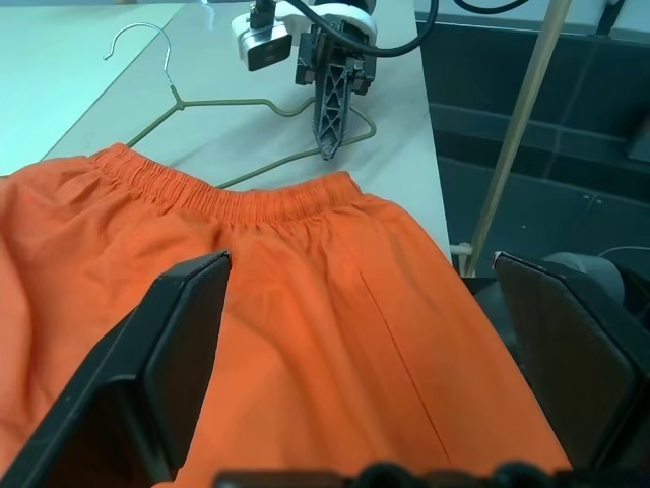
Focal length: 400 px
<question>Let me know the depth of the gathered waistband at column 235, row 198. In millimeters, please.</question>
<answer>Its depth is about 323 millimeters.</answer>
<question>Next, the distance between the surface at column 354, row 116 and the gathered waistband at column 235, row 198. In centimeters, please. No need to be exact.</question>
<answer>Close to 17 centimeters.</answer>
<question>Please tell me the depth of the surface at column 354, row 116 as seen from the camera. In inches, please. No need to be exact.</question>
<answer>Depth: 17 inches.</answer>
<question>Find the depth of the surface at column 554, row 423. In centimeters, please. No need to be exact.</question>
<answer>The surface at column 554, row 423 sits about 8 centimeters away.</answer>
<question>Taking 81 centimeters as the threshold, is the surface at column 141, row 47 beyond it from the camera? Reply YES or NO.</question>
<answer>NO</answer>
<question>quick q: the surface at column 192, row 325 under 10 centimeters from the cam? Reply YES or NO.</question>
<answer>YES</answer>
